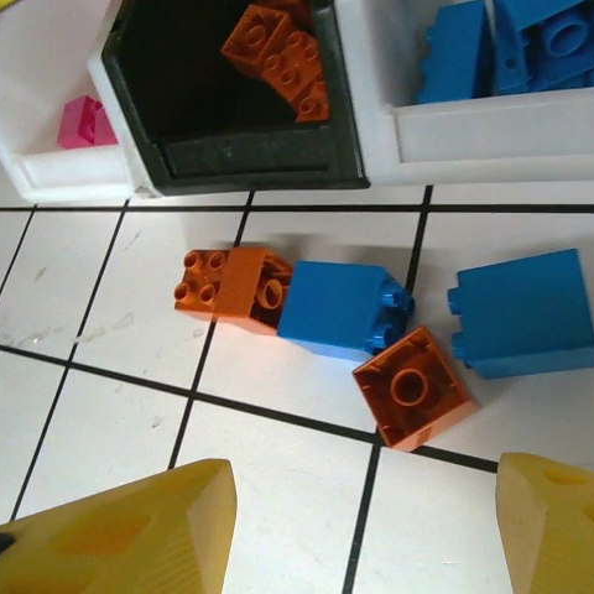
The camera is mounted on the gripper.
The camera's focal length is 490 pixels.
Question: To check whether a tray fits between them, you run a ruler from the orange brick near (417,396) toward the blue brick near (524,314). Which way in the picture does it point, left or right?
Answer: right

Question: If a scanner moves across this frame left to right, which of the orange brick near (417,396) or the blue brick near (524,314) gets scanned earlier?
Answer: the orange brick

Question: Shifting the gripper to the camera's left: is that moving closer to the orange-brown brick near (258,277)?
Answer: yes

